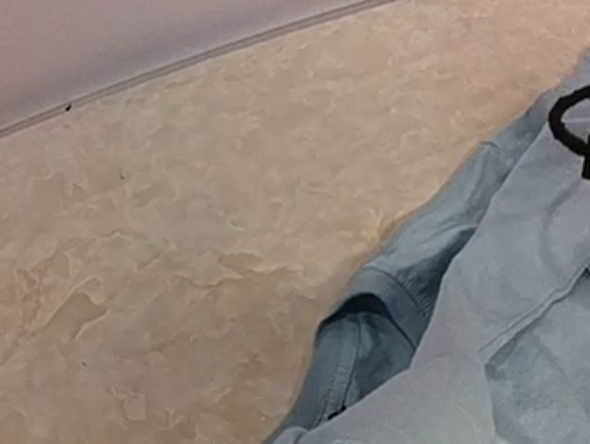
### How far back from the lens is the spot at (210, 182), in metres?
That's 0.432 m.

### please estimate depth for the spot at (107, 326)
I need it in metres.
Its depth is about 0.372 m.

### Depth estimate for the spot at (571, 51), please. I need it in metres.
I'd say 0.491 m.

